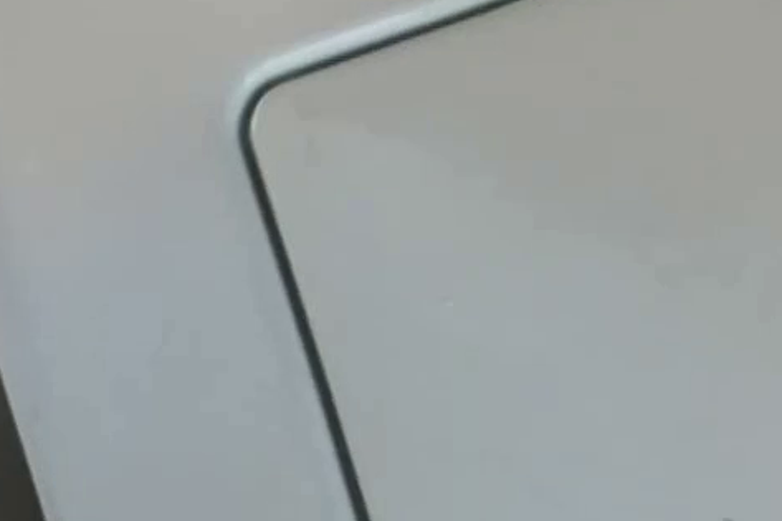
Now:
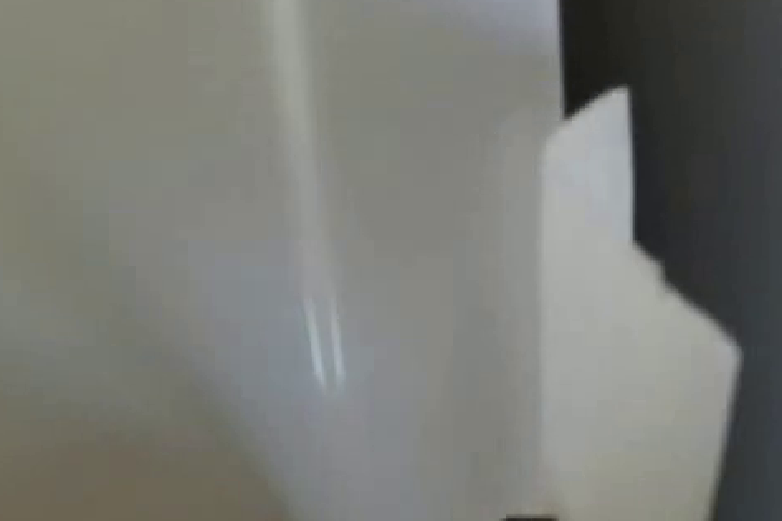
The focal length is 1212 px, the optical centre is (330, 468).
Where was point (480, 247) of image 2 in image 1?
out of view
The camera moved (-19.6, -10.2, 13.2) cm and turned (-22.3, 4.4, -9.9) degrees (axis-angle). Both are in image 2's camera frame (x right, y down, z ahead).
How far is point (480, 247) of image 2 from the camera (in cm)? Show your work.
Match in image 1: out of view, so can't triangulate
Estimated depth ≈ 17.5 cm
